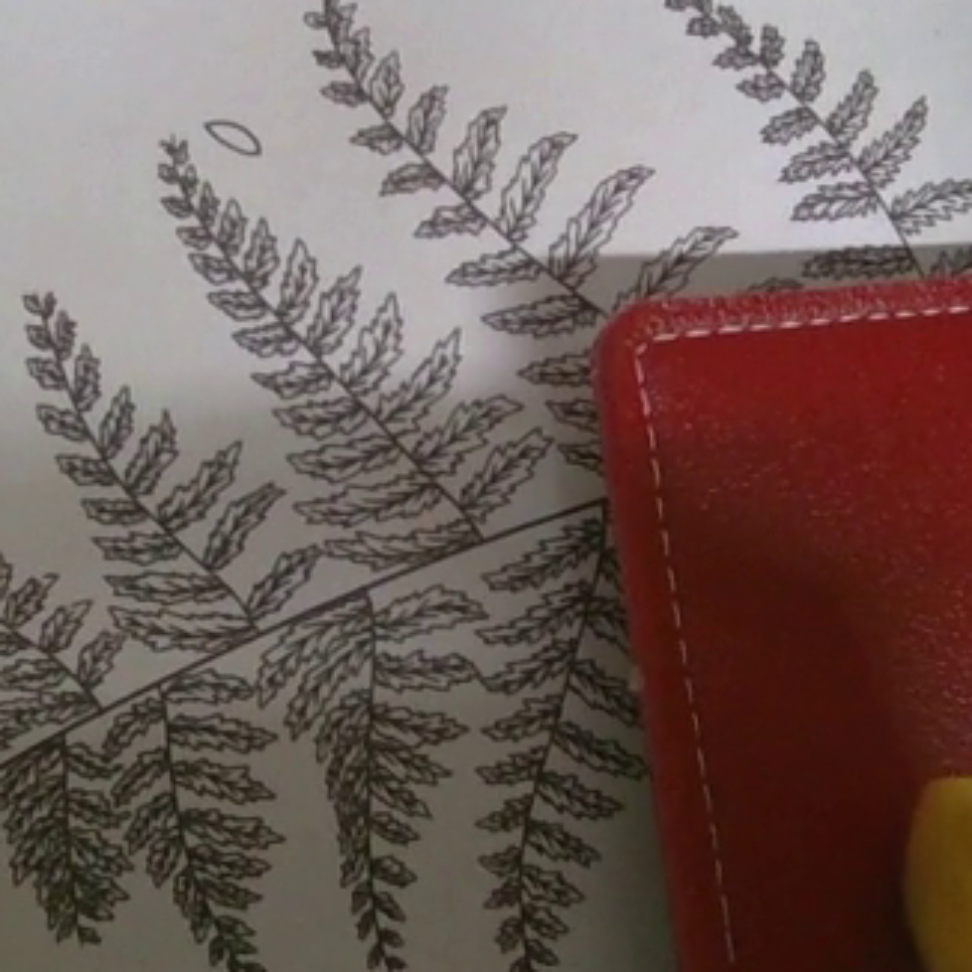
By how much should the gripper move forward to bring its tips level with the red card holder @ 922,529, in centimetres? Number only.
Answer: 1.7
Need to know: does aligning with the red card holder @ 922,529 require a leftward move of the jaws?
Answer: No
